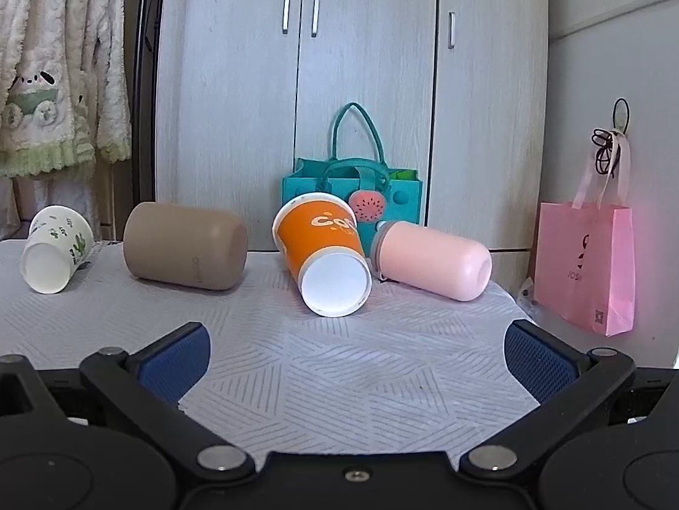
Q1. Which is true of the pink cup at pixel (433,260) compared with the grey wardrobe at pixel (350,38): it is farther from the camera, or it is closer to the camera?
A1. closer

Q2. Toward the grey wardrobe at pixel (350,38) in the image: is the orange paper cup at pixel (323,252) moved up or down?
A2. up

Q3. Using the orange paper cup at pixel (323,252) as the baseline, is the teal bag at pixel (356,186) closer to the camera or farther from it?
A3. farther

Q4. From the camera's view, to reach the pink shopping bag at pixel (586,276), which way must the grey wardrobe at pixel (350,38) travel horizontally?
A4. right

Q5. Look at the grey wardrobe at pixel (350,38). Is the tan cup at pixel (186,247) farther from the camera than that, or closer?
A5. closer

